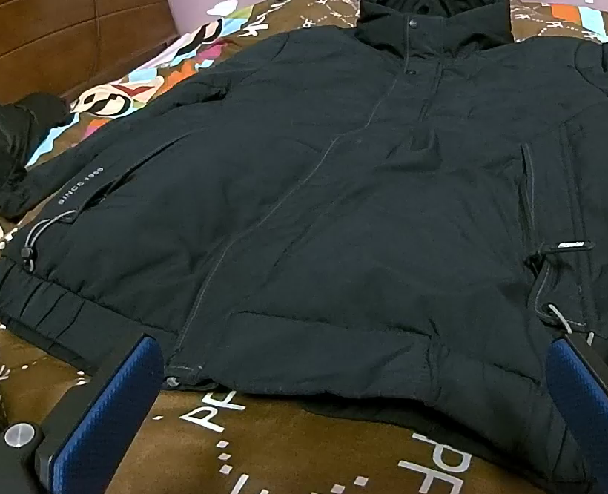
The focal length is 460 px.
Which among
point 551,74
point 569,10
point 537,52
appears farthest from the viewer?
point 569,10

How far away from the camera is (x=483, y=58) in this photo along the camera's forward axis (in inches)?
20.66

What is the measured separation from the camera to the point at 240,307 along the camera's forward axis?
23.1cm

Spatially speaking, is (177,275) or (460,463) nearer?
(460,463)

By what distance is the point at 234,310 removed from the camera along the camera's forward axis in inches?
9.22

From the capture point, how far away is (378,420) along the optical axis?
0.172m

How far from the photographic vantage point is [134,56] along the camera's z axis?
4.234ft

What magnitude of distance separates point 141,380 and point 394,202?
20.9cm

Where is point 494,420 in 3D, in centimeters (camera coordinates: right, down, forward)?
(7.0, 6.8, 15.4)

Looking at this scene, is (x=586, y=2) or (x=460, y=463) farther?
(x=586, y=2)

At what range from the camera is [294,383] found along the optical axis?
184mm

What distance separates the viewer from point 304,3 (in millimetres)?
1009

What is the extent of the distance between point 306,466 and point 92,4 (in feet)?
4.509

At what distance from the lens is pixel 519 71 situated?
1.515ft

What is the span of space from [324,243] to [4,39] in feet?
3.544

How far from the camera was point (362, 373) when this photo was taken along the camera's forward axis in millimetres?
177

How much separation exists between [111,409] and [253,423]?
0.339 feet

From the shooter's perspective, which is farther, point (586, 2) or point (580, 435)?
point (586, 2)

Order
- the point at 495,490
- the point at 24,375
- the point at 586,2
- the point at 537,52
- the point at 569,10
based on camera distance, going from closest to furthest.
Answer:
the point at 495,490 → the point at 24,375 → the point at 537,52 → the point at 569,10 → the point at 586,2

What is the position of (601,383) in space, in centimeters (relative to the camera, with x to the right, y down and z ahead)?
(6.2, 3.1, 7.9)

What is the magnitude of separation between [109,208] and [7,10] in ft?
3.190

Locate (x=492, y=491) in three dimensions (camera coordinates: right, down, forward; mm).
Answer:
(64, 89, 136)

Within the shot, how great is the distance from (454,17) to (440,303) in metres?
0.534
